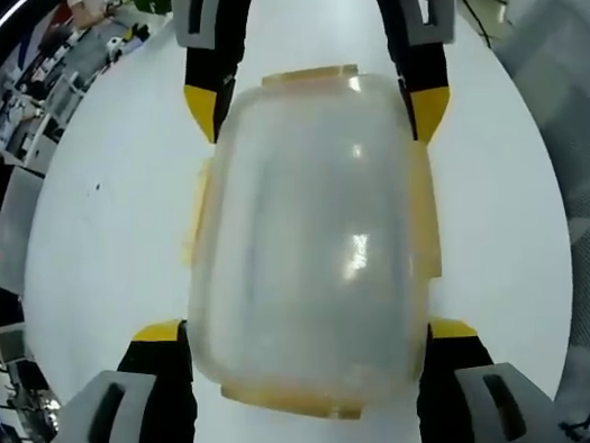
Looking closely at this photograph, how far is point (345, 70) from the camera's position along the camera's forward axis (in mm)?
144

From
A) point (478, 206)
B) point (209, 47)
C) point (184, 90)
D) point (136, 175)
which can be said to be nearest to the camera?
point (209, 47)

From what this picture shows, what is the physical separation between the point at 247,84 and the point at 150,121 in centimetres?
16.7

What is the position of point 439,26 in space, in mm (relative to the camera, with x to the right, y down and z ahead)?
(61, -83, 61)

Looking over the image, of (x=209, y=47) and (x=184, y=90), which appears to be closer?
(x=209, y=47)

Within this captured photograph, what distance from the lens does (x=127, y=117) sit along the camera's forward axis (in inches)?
12.70

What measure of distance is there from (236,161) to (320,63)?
16.6 centimetres

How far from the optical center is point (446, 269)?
140 mm

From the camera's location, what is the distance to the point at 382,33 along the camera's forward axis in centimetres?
22.5

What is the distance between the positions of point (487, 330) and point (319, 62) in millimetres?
307

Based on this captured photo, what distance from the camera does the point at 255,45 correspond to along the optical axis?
27.6 centimetres

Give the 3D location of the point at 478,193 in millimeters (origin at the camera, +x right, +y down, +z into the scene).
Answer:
(144, -20, 147)

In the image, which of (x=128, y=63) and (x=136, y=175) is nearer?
(x=136, y=175)

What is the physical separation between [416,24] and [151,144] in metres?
0.32

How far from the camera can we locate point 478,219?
14.2cm

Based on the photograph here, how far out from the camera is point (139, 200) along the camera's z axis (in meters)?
0.24

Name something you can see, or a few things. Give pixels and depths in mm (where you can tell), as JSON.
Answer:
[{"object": "container", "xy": [315, 244]}, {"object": "white table", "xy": [107, 233], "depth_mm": 245}]

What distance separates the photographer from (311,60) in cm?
23.4
